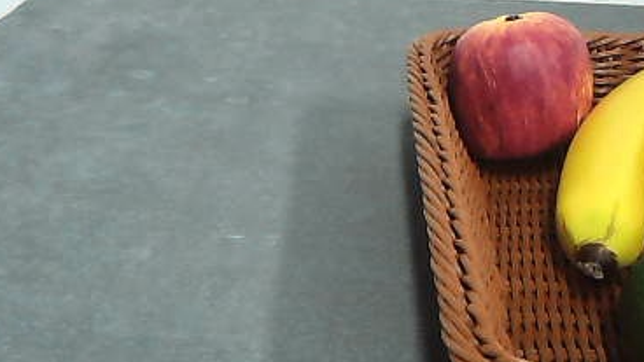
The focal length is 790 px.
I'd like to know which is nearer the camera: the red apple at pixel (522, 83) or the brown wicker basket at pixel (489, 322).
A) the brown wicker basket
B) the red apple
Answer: A
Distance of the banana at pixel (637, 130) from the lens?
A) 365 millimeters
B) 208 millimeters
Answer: A
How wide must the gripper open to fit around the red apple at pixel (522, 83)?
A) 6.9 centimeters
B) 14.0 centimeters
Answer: A
